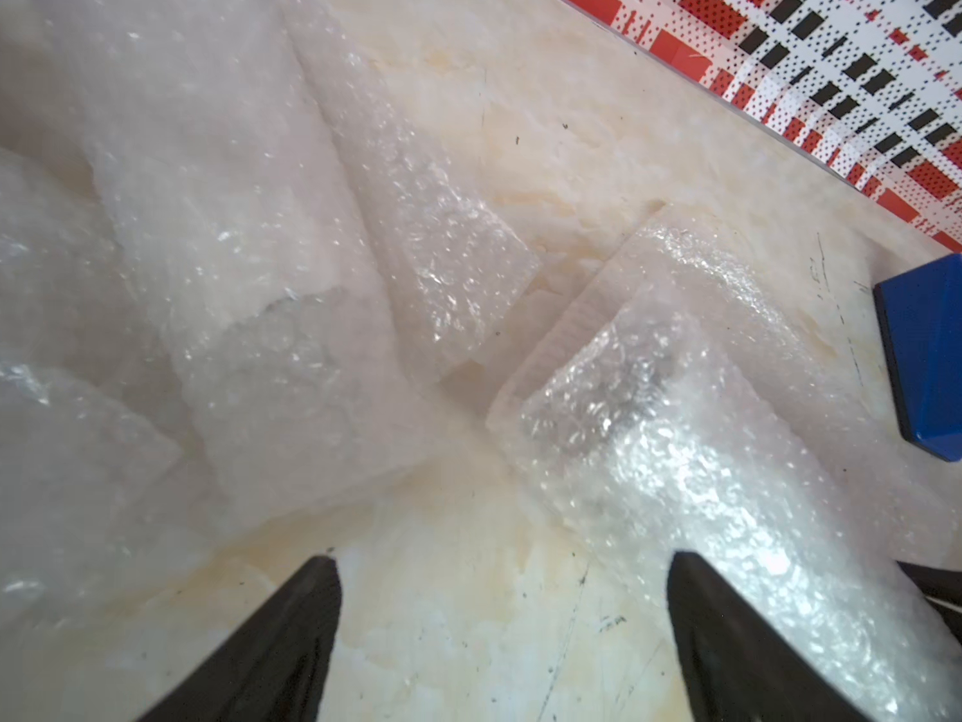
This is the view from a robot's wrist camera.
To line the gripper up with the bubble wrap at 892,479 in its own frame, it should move 300 mm to the right and 155 mm down.
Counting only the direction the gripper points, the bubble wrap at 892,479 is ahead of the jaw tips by 184 mm.
